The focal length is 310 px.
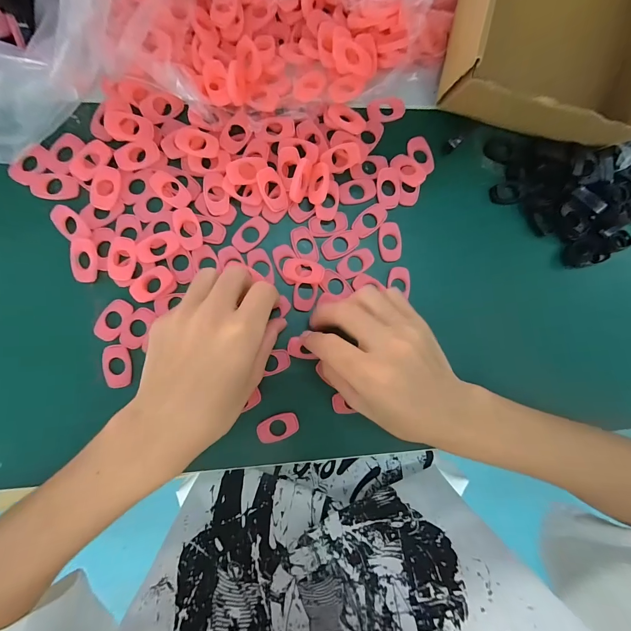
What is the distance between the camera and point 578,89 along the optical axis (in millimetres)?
296

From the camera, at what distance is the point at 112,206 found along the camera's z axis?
23.3 centimetres

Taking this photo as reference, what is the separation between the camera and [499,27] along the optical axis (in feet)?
1.076

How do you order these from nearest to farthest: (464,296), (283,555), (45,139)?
(45,139)
(283,555)
(464,296)

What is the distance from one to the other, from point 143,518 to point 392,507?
30.3 cm

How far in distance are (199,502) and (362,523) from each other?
162mm

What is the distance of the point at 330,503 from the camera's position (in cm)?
32.6

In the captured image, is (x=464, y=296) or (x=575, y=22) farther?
(x=464, y=296)

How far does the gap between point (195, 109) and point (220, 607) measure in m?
0.388

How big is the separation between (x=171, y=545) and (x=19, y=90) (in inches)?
14.09

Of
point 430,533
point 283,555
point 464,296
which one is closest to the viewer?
point 430,533

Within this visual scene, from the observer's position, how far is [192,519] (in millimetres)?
290

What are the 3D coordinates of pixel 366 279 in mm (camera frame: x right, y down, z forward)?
(42, -30, 252)

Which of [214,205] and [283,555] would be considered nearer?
[214,205]

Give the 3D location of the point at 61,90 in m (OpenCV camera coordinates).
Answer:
(-0.172, -0.152, 0.206)

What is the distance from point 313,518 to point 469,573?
0.149 m

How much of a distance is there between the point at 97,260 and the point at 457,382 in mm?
275

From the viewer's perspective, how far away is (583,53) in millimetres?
287

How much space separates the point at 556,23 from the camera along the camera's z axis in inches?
11.67

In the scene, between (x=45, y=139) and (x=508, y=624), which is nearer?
(x=508, y=624)

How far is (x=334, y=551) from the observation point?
0.282 m

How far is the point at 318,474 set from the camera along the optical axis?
0.378 meters

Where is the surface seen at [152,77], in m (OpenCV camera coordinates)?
(-0.125, -0.184, 0.235)
